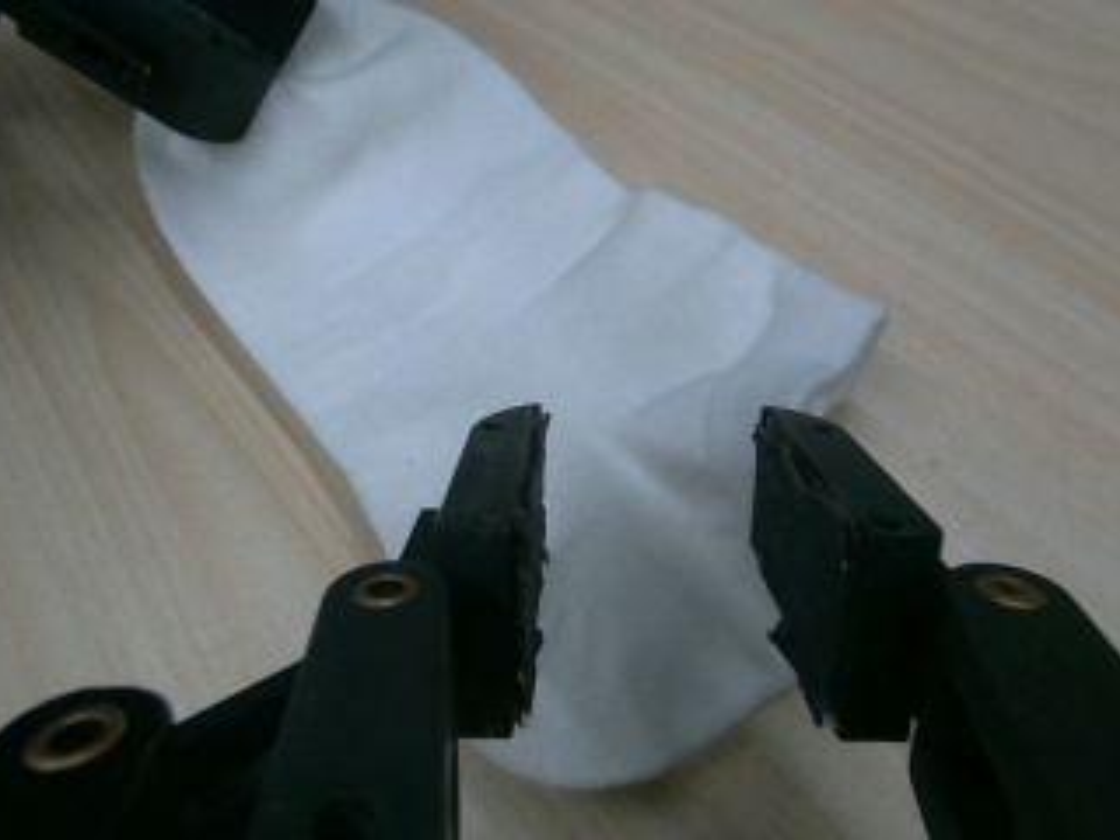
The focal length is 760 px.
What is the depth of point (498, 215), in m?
0.159
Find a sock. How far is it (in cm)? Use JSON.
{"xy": [442, 278], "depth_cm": 15.3}
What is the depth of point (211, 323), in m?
0.161
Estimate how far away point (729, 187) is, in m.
0.164
